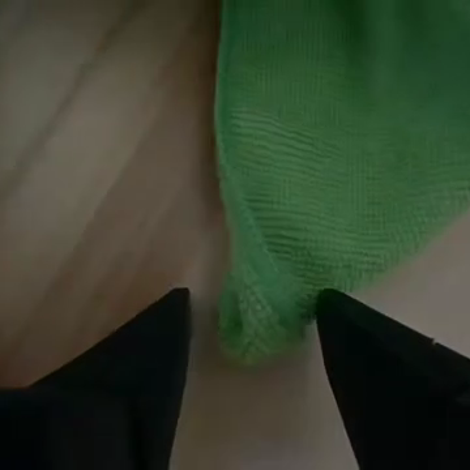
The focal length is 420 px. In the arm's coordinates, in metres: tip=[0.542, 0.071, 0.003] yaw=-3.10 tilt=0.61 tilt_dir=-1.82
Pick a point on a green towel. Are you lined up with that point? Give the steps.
Green towel: at (391, 144)
Where the gripper would land if lowered vertically: (261, 313)
Error right in the image ≈ 0.036 m
Error up in the image ≈ 0.047 m
Image right, in the arm's axes = (cos(yaw), sin(yaw)) = (cos(-3.10), sin(-3.10)) = (-0.999, -0.042)
Image up, in the arm's axes = (-sin(yaw), cos(yaw)) = (0.042, -0.999)
Move = error right × image right + error up × image up = 0.036 × (-0.999, -0.042) + 0.047 × (0.042, -0.999) = (-0.034, -0.048) m
Target = tip + move = (0.542, 0.071) + (-0.034, -0.048) = (0.508, 0.023) m
Distance to move = √((-0.034)² + (-0.048)²) = 0.059 m
Lined up (within 0.02 m)? 0.059 ≥ 0.02, so no
